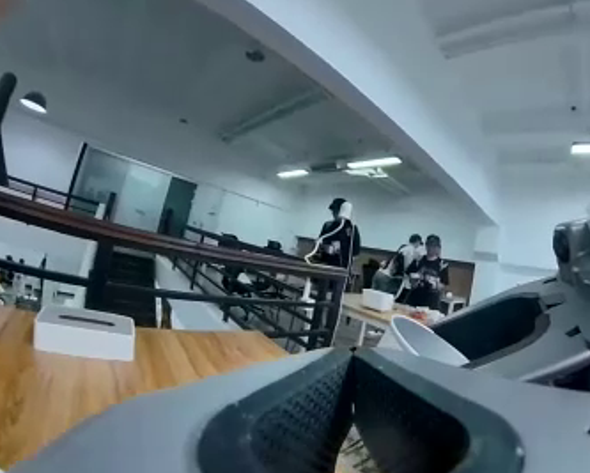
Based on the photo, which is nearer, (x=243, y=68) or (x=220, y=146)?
(x=243, y=68)

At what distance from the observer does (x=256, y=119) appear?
498.8cm

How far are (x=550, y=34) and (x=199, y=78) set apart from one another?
4776 millimetres

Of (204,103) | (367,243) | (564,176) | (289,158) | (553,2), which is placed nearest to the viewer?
(553,2)

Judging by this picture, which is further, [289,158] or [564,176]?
[289,158]

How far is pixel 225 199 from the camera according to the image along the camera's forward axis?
617.0cm

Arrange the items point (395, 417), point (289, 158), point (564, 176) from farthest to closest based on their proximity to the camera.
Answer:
point (289, 158) > point (564, 176) > point (395, 417)

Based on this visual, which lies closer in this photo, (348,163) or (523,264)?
(523,264)

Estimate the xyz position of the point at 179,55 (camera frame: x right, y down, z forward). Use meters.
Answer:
(-1.831, -2.643, 3.460)

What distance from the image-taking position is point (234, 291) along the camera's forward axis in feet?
10.00

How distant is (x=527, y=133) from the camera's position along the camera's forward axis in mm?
2656

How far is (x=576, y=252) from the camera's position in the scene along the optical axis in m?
0.09

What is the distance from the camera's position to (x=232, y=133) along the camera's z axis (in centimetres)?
577.9

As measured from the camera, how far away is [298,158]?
20.404ft

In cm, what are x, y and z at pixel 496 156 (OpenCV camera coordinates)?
(331.6, -131.4, 350.8)

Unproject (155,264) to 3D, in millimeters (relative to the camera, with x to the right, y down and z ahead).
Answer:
(-3139, 653, 5848)

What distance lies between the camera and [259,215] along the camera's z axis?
6.47 metres

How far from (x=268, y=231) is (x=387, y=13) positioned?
5.32m

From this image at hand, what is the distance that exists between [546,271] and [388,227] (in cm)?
305.7

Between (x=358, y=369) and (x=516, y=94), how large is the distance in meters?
3.90

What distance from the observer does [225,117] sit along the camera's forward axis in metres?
5.27

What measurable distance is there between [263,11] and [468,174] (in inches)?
113.00

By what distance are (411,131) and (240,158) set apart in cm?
493.7
